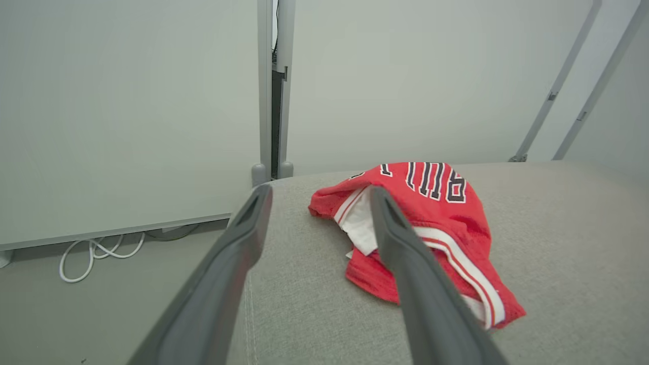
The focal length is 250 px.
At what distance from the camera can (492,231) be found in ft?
1.097

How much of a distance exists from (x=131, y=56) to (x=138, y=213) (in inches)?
15.24

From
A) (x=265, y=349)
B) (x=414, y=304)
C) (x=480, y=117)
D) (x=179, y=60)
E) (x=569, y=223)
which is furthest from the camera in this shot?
(x=480, y=117)

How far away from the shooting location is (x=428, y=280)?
64mm

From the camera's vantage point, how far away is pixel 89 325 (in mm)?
503

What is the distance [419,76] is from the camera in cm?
69.6

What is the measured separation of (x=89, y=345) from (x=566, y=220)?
906 millimetres

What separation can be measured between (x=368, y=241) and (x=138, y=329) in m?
0.572

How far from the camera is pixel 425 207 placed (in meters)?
0.230

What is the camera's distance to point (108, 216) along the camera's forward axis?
2.011 ft

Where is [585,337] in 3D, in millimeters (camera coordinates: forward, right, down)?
(217, 253, 150)

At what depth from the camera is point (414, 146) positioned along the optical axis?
0.845 metres

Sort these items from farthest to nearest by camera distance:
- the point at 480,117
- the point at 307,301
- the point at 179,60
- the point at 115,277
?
the point at 480,117 → the point at 115,277 → the point at 179,60 → the point at 307,301

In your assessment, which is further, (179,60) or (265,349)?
(179,60)

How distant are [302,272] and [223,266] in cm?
20.9

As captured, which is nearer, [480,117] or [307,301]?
[307,301]

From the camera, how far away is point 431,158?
90.7 centimetres

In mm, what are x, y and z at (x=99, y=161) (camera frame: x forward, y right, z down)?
(540, -501, -45)

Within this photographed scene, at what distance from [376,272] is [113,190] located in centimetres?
65.8

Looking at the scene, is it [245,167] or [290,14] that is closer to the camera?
[290,14]

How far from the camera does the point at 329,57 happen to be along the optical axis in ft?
1.935

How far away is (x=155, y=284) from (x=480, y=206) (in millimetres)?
718

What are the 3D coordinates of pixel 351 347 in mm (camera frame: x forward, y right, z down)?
(203, 24, 138)
